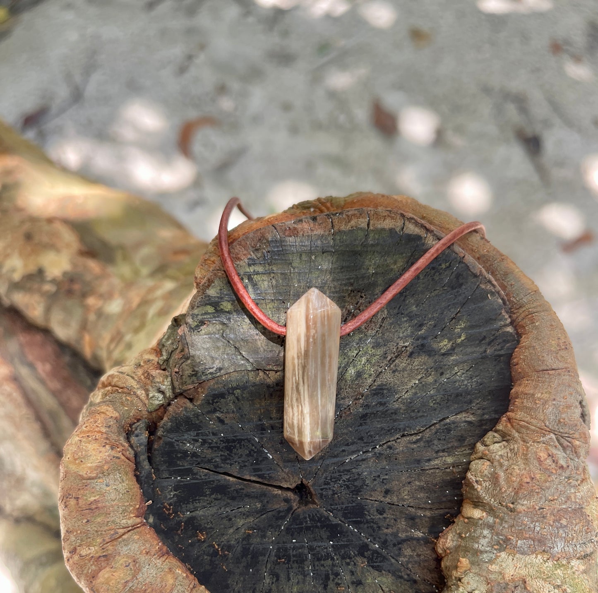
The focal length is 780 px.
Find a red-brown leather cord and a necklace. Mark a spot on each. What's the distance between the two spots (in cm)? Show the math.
Red-brown leather cord: at (358, 318), depth ≈ 18.9 cm
Necklace: at (317, 341), depth ≈ 18.6 cm
Difference in the image plane ≈ 1.1 cm
Depth difference = 18.9 - 18.6 = 0.3 cm
Distance = √(difference in the image plane² + depth difference²) = √(1.1² + 0.3²) = 1.1 cm
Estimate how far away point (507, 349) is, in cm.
18.9
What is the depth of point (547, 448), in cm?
17.7
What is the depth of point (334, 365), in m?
0.191
